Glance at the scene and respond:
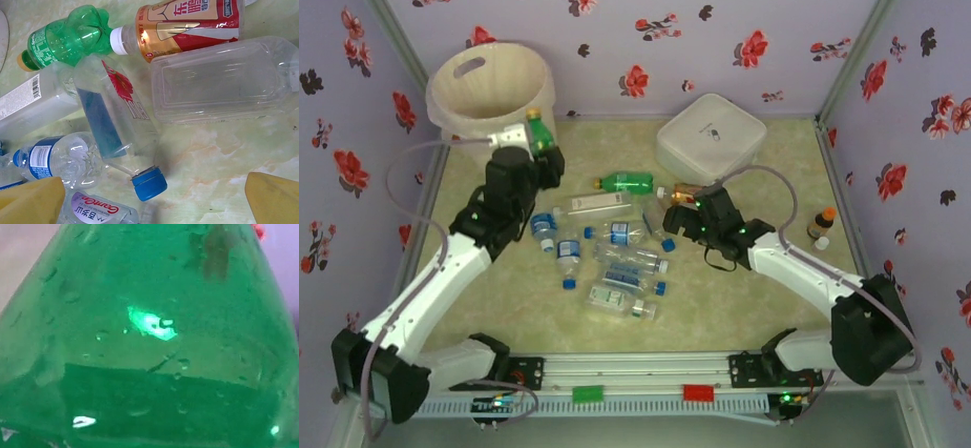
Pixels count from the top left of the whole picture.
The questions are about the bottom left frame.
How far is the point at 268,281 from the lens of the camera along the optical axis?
0.246 feet

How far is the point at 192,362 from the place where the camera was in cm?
6.1

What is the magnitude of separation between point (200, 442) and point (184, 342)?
0.01 meters

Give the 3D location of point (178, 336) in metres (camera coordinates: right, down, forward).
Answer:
(0.004, 0.000, 0.061)

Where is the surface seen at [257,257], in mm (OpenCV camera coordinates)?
(19, -14, 75)

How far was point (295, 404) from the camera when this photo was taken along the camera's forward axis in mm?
68

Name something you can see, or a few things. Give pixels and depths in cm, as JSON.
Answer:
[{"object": "green bottle", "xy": [140, 388], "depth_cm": 5.8}]

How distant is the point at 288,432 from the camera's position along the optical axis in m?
0.06

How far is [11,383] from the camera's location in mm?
62

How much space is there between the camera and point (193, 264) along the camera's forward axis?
0.07 metres

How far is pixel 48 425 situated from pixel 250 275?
0.130ft

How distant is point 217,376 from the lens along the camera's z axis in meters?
0.06

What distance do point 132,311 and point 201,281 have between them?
12 millimetres

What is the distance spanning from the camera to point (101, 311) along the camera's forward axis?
0.206 feet

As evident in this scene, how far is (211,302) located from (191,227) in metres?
0.01
